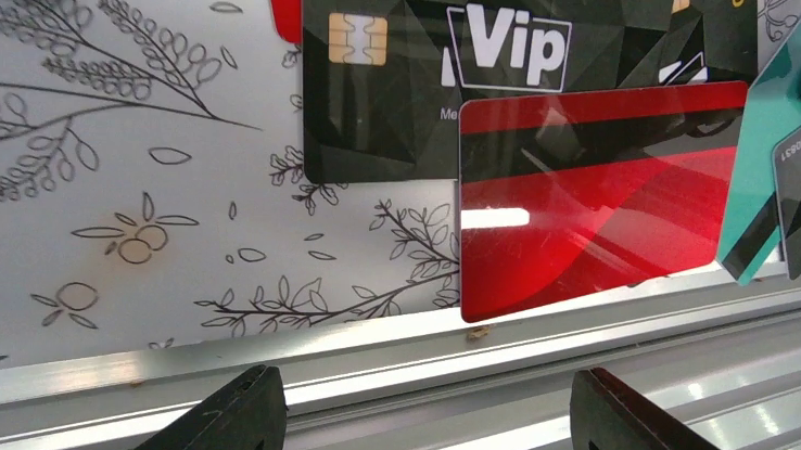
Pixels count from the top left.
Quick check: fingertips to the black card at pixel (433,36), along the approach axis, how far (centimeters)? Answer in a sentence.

The gripper's remaining advance to be level with the black card at pixel (433,36) is 2.7 cm.

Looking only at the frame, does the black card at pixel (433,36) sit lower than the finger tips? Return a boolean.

False.

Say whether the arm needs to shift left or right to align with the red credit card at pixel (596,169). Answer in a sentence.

The red credit card at pixel (596,169) is positioned to the gripper's right.

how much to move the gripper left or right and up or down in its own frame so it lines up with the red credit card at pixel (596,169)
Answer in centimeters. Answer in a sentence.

The alignment correction needed for the red credit card at pixel (596,169) in the gripper's frame is 4.1 cm right and 3.4 cm up.

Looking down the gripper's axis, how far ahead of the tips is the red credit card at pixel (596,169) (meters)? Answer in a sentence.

The approach depth from the fingertips to the red credit card at pixel (596,169) is about 0.040 m.

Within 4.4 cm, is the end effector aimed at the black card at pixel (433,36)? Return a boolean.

false

